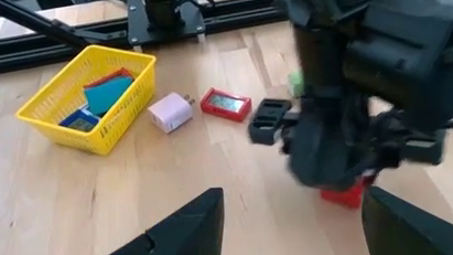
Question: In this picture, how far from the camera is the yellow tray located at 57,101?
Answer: Around 47.3 cm.

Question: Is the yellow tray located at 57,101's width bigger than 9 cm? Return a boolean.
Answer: true

